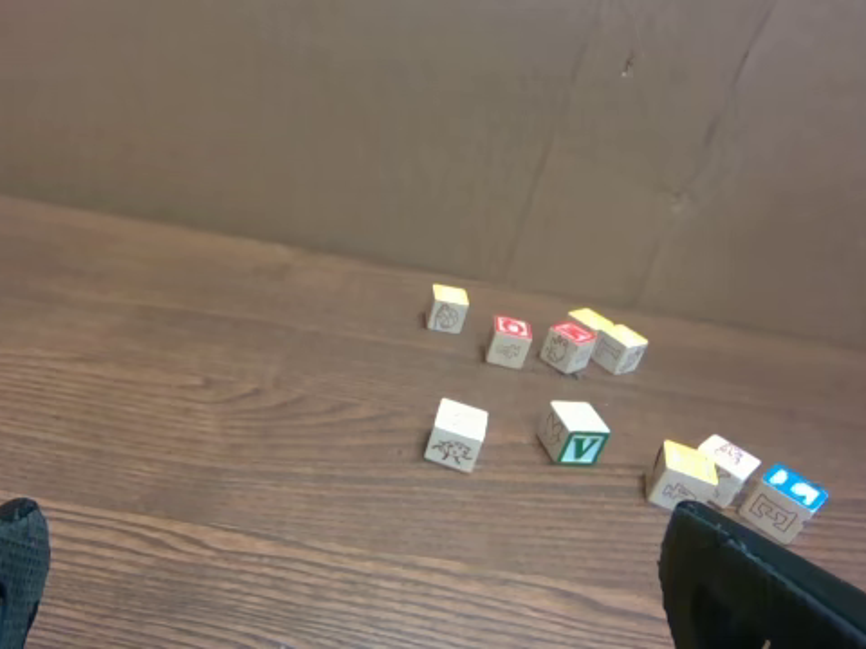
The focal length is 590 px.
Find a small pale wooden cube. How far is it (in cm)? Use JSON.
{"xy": [462, 420], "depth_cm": 35.5}
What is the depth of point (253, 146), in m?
0.57
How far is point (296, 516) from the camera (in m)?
0.31
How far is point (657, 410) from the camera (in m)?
0.46
